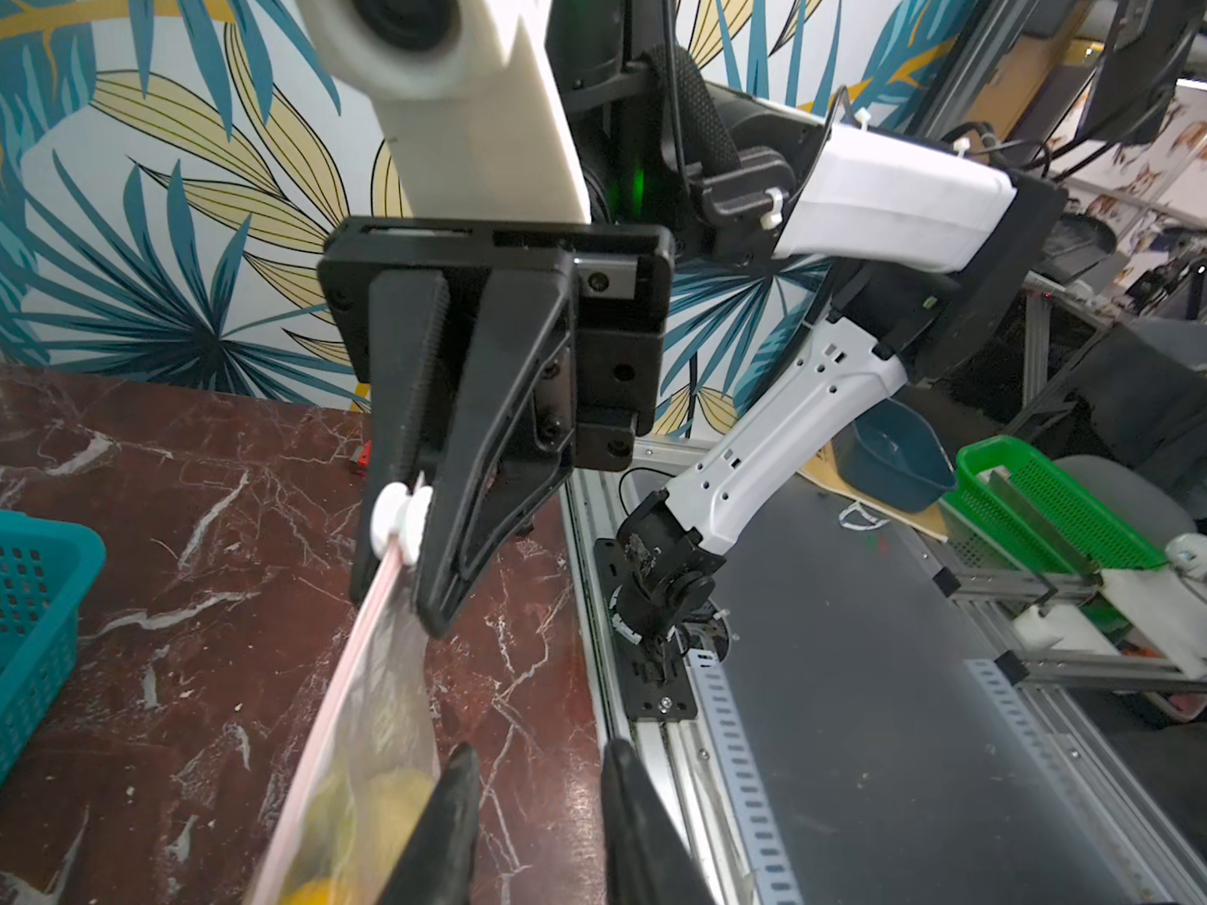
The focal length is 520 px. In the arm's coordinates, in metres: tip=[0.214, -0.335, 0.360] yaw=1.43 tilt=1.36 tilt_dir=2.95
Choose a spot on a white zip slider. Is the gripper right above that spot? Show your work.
White zip slider: at (397, 514)
Spot straight below the gripper: below the picture
Error right in the picture ≈ -0.035 m
Error up in the picture ≈ 0.038 m
Picture right, in the arm's axes = (cos(yaw), sin(yaw)) = (cos(1.43), sin(1.43)) = (0.140, 0.990)
Picture up, in the arm's axes = (-sin(yaw), cos(yaw)) = (-0.990, 0.140)
Move = error right × picture right + error up × picture up = -0.035 × (0.140, 0.990) + 0.038 × (-0.990, 0.140) = (-0.043, -0.029) m
Target = tip + move = (0.214, -0.335) + (-0.043, -0.029) = (0.171, -0.364) m
Distance to move = √((-0.043)² + (-0.029)²) = 0.052 m
Lined up (within 0.02 m)? 0.052 ≥ 0.02, so no
